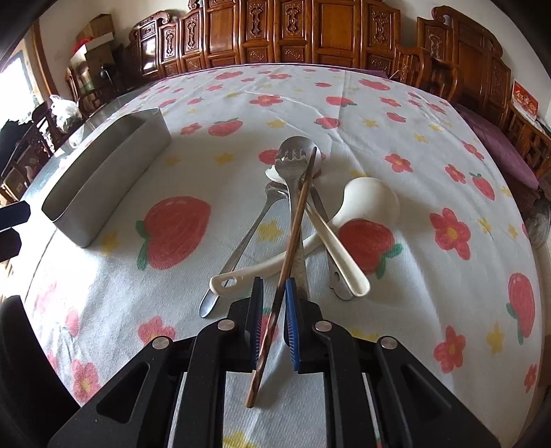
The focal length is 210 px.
(1) the camera and the tray at [103, 193] more than 12 cm apart? Answer yes or no.
Solution: Yes
(2) What distance is the brown chopstick at [299, 210] from the camera at? No need to be exact.
Solution: 15 cm
(3) Determine whether pixel [132, 268] is positioned at a distance of less than 34 cm from the camera. Answer yes or no.
Solution: Yes
(4) Depth estimate for the fork at [292, 162], please. No need to be exact.
Solution: 17 cm
(5) If you stretched a string from the fork at [292, 162] straight to the brown chopstick at [299, 210], how long would it be? No need to be exact.
Solution: 5 cm
(6) I'm trying to figure out how much farther back pixel [167, 204] is than pixel [311, 210]. Any idea? No need to be exact.
Solution: 4 cm
